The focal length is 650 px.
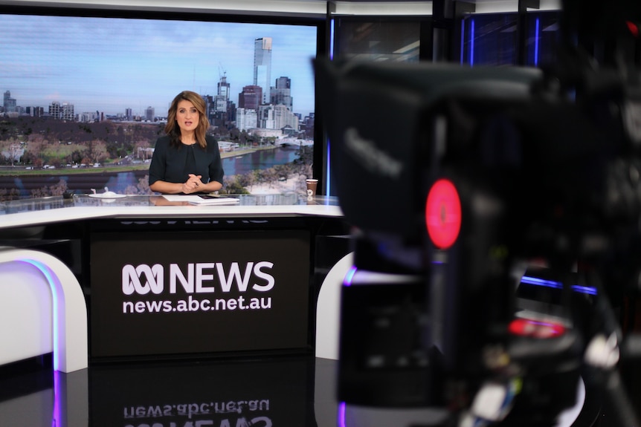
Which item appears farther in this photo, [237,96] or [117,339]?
[237,96]

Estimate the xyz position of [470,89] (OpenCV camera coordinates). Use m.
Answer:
(0.15, -0.13, 0.66)

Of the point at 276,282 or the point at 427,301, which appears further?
the point at 276,282

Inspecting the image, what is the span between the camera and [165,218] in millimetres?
3256

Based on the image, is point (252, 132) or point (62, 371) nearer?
point (62, 371)

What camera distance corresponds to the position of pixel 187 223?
329cm

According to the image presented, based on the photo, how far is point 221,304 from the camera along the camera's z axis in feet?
11.0

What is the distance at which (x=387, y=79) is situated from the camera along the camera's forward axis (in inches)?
27.6

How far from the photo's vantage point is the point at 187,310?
10.9ft

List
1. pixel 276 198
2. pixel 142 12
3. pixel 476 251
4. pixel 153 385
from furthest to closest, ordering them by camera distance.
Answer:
1. pixel 142 12
2. pixel 276 198
3. pixel 153 385
4. pixel 476 251

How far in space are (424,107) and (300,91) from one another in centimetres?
505

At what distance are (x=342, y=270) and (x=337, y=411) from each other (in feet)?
2.72

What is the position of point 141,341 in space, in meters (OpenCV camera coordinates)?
(-0.90, 0.65, 3.31)

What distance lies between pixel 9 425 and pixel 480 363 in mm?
2504

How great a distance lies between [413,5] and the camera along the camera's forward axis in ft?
17.3

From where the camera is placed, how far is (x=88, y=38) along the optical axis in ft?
16.9

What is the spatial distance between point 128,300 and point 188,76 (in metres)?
2.61

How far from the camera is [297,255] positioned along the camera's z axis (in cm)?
345

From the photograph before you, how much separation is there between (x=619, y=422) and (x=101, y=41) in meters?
5.09

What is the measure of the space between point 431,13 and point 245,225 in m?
2.85

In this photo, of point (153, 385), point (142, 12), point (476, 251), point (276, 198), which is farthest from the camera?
point (142, 12)

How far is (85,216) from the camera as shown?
3.10 metres

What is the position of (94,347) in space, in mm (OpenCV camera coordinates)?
(-1130, 668, 3264)
